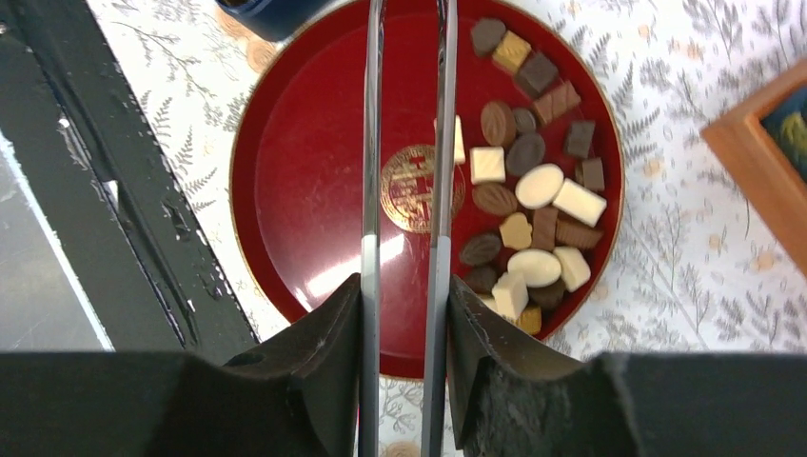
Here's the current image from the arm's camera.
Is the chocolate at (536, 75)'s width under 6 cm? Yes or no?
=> Yes
